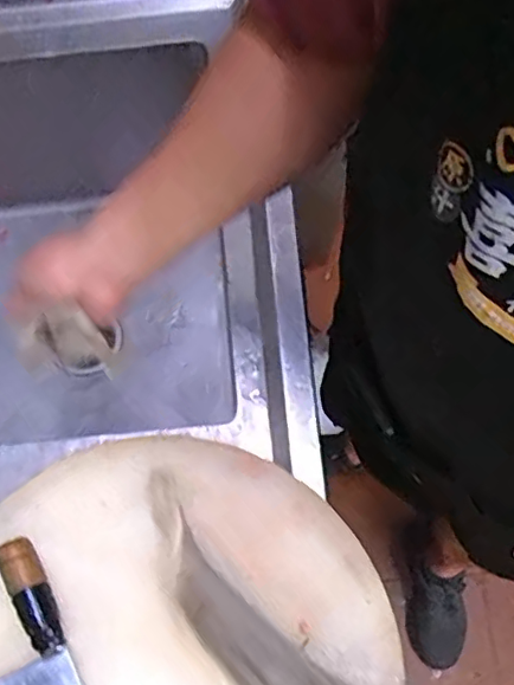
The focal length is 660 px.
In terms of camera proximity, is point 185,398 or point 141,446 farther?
point 185,398

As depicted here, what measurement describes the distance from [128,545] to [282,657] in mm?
161

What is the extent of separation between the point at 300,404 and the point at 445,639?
0.85 m

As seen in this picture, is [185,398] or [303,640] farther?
[185,398]

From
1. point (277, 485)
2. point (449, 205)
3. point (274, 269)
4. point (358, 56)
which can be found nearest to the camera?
point (449, 205)

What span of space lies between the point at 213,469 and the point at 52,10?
598 mm

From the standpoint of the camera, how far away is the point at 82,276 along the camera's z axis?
0.54 m

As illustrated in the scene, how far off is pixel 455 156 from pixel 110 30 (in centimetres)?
64.1

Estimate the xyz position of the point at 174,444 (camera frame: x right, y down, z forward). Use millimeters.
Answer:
(-71, 88, 557)

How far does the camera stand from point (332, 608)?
0.52 metres

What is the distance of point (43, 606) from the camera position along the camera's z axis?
504 mm

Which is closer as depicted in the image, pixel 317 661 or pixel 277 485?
pixel 317 661

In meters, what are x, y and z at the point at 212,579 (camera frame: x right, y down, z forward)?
(-0.036, 0.192, 0.513)

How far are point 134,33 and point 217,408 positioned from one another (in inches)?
18.45

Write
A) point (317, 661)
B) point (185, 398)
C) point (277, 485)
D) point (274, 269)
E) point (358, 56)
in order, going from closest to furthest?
point (358, 56)
point (317, 661)
point (277, 485)
point (274, 269)
point (185, 398)

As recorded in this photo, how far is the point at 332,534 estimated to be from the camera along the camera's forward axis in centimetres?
54.3

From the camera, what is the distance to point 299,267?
671 millimetres

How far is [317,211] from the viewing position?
67.5 centimetres

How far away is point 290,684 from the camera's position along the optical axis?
47.9cm

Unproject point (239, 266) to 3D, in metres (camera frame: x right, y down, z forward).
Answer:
(-0.018, -0.077, 0.698)

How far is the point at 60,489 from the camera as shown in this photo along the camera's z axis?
554 millimetres

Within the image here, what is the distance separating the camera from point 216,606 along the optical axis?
0.51 metres

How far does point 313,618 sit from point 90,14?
27.95 inches
